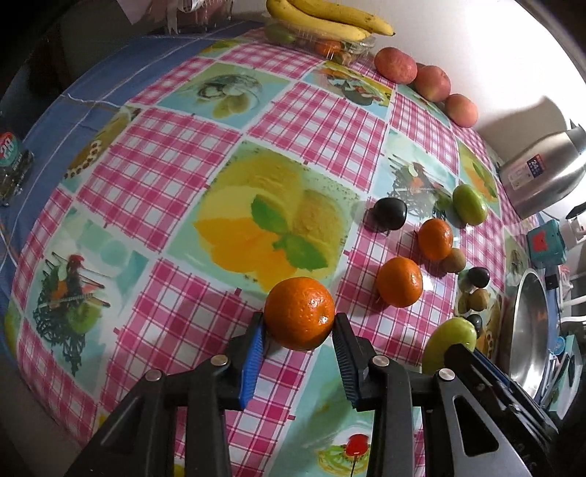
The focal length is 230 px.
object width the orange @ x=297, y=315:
4 cm
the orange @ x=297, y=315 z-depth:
10 cm
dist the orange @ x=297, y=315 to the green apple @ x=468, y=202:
22 cm
